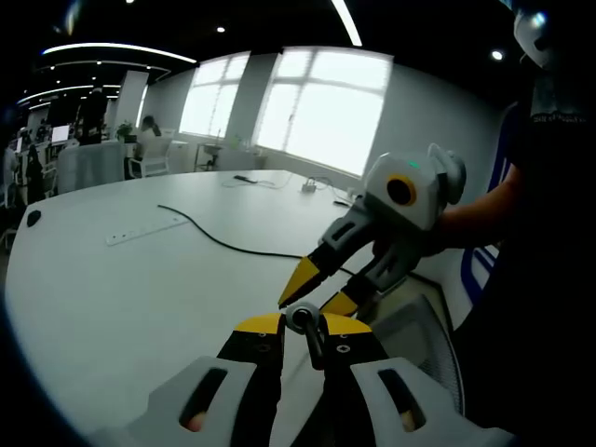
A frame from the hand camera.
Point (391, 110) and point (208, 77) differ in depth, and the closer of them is point (391, 110).
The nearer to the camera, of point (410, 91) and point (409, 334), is point (409, 334).
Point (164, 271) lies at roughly 0.36 m from the camera.
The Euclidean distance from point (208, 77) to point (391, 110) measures 3.89 m.
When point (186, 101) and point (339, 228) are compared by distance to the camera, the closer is point (339, 228).
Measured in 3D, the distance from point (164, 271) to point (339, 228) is 0.39 m.
